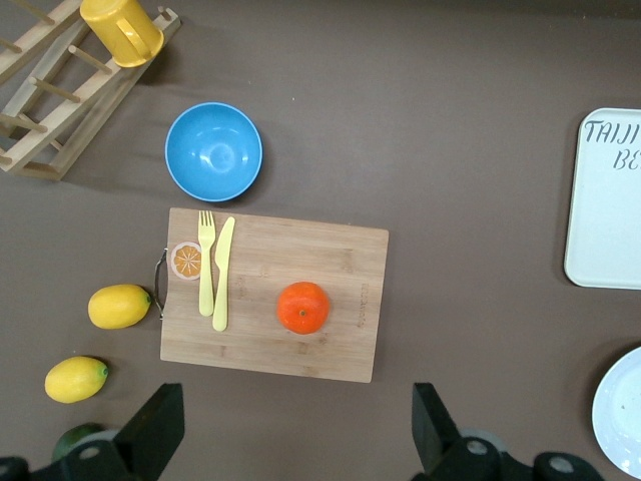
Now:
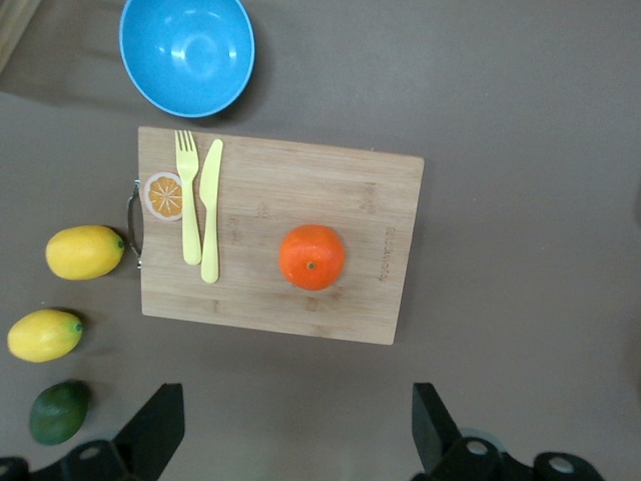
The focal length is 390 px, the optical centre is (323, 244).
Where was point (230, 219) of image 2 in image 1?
[238, 279]
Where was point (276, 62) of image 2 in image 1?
[277, 162]
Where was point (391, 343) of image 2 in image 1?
[369, 381]
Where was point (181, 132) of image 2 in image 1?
[204, 212]
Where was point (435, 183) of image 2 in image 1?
[398, 249]
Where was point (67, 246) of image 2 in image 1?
[108, 299]
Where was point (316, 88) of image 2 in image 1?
[306, 180]
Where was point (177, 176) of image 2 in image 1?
[198, 245]
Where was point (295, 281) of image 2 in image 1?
[290, 326]
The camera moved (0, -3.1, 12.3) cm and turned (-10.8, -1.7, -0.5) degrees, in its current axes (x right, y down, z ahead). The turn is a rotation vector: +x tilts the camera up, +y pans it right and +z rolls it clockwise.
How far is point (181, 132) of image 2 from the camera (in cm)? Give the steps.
Match in image 1: (204, 212)
Lens distortion: small
Corrected for the turn = (204, 212) rotated by (10.8, 1.7, 0.5) degrees = (213, 135)
Shift in x = 213 − 181 = 32 px
Pixels from centre = 213 − 323 = -110 px
Depth = (focal length × move right − pixels from centre × move ahead) ÷ shift = (390 × 0 − (-110) × 12.3) ÷ 32 = (0 − (-1353)) ÷ 32 = 1353 ÷ 32 = 42.3 cm
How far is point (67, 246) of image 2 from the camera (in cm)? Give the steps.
Match in image 1: (108, 299)
Lens distortion: small
Corrected for the turn = (108, 299) rotated by (10.8, 1.7, 0.5) degrees = (124, 223)
Shift in x = 124 − 67 = 57 px
Pixels from centre = 124 − 323 = -199 px
Depth = (focal length × move right − pixels from centre × move ahead) ÷ shift = (390 × 0 − (-199) × 12.3) ÷ 57 = (0 − (-2447.7)) ÷ 57 = 2447.7 ÷ 57 = 42.9 cm
